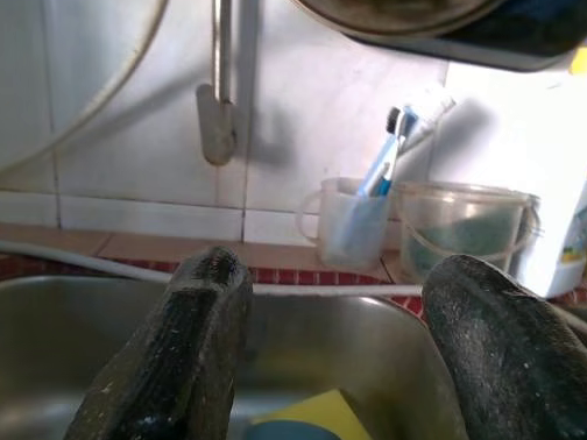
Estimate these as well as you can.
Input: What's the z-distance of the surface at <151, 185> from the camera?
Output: 476 mm.
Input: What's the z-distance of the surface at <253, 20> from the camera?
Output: 432 mm.
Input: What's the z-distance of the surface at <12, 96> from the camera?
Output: 441 mm.
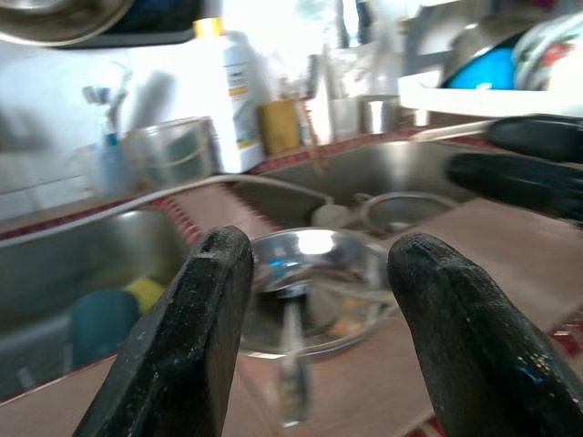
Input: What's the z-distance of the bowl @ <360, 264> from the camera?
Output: 278 mm.
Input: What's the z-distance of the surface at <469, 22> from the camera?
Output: 781 mm.
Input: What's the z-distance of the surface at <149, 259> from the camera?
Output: 547 mm.
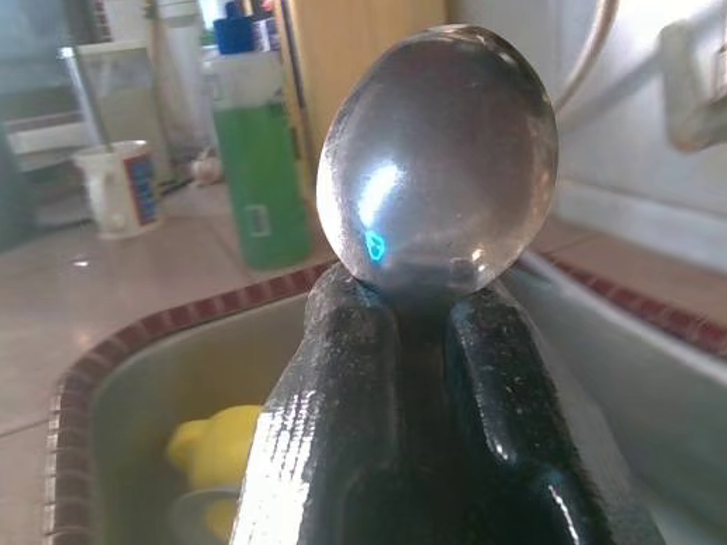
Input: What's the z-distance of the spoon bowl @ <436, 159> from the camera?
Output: 78 mm.
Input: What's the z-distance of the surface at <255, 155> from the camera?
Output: 430 mm.
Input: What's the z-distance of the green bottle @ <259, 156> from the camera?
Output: 430 mm.
